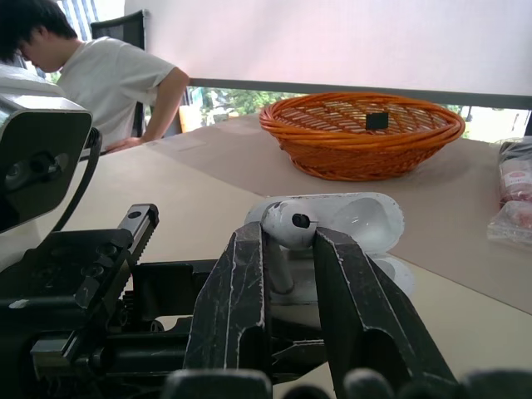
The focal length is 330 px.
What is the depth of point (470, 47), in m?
0.647
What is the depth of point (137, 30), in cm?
110.7
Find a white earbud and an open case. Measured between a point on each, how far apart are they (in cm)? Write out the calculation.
White earbud: pixel (287, 222), depth ~ 9.6 cm
Open case: pixel (359, 220), depth ~ 10.8 cm
Gap across the image ~ 2.5 cm
Depth gap = 10.8 - 9.6 = 1.2 cm
Distance = sqrt(gap across the image**2 + depth gap**2) = sqrt(2.5**2 + 1.2**2) = 2.8 cm
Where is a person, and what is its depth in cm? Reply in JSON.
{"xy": [103, 80], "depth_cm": 108.3}
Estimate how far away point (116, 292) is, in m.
0.107
